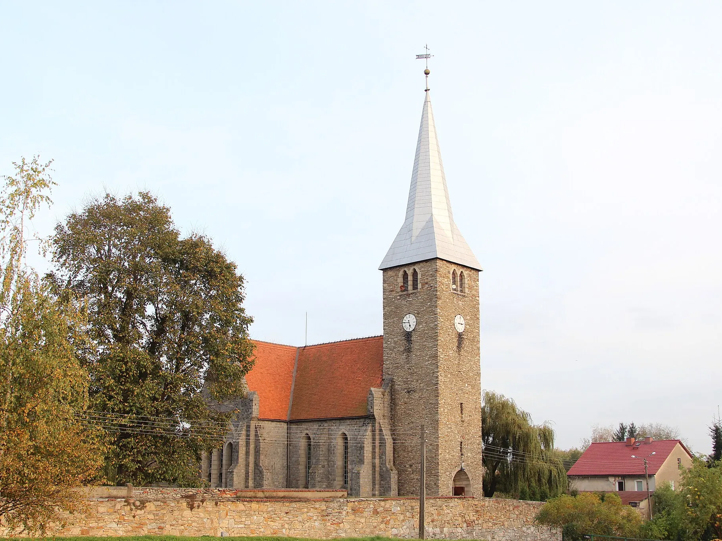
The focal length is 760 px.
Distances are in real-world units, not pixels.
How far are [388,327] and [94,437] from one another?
2529 centimetres

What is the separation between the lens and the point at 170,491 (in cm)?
2735

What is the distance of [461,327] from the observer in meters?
42.7

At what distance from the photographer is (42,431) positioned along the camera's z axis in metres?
16.6

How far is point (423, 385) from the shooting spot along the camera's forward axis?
40.5 meters

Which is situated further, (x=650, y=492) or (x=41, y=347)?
(x=650, y=492)

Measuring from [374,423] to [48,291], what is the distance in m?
24.0

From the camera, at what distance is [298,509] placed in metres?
29.8

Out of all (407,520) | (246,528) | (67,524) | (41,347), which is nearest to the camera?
(41,347)

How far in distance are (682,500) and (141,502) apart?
22072 millimetres

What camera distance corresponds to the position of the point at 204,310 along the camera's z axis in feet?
108

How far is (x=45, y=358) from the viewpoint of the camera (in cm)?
1723

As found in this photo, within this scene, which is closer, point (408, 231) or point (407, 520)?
point (407, 520)

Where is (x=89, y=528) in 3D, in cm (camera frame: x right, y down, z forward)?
(-890, 847, 2464)

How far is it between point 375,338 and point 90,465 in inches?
1110

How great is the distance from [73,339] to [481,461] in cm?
2728

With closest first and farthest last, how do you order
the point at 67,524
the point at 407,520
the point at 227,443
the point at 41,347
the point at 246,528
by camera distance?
the point at 41,347, the point at 67,524, the point at 246,528, the point at 407,520, the point at 227,443

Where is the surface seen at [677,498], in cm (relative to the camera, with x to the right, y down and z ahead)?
(1367, 986, 3294)

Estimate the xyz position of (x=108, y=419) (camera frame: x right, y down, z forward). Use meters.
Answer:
(-9.94, 5.86, 29.56)

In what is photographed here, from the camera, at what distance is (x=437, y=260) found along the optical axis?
42.0m

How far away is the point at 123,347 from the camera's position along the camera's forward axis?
30.5 meters

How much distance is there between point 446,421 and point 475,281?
8921 millimetres

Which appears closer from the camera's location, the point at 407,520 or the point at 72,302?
the point at 72,302
